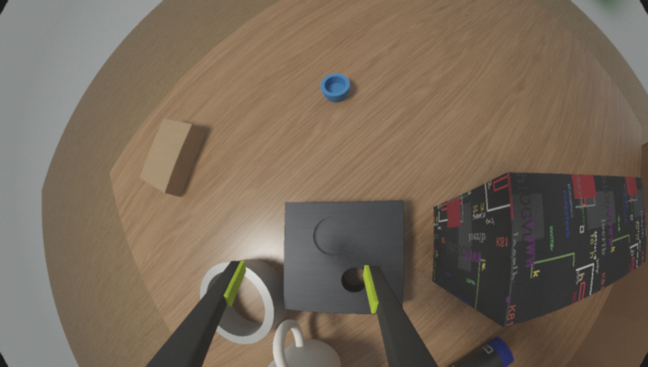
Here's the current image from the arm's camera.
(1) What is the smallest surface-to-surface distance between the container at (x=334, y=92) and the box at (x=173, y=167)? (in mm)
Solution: ~191 millimetres.
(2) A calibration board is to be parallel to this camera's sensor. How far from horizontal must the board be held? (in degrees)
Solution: ~16 degrees.
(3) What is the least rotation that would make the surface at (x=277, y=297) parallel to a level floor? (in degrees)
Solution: ~90 degrees.
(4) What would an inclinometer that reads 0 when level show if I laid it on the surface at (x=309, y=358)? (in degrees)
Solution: ~88 degrees.
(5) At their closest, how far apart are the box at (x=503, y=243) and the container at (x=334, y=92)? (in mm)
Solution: ~174 millimetres.
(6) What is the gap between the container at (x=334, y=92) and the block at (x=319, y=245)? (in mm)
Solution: ~135 millimetres.
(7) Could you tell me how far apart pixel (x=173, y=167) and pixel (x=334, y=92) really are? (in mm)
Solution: ~250 millimetres.
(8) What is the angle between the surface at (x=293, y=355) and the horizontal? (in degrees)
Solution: ~88 degrees.
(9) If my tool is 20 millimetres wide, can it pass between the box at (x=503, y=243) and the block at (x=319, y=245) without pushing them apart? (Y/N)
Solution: Y.
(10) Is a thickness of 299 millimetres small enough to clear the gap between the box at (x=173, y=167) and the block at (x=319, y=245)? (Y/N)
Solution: N.
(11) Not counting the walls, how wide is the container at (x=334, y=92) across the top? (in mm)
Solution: ~28 millimetres.
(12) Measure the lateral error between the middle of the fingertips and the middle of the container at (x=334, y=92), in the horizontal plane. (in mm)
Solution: ~210 millimetres.
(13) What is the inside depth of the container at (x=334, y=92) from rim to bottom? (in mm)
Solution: ~14 millimetres.
